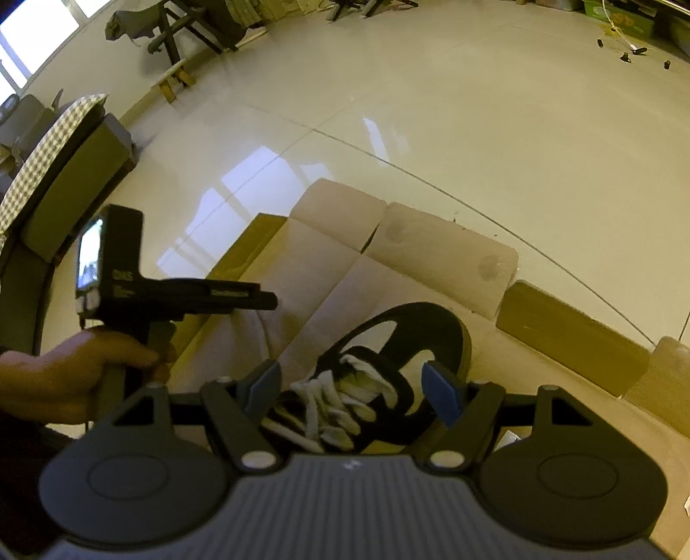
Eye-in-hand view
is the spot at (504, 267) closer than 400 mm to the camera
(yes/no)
yes
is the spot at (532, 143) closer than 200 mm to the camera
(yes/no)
no
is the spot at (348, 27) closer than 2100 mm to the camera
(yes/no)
yes
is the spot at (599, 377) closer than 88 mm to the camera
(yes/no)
no
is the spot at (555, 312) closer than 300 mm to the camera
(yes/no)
yes
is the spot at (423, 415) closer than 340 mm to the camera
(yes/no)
yes
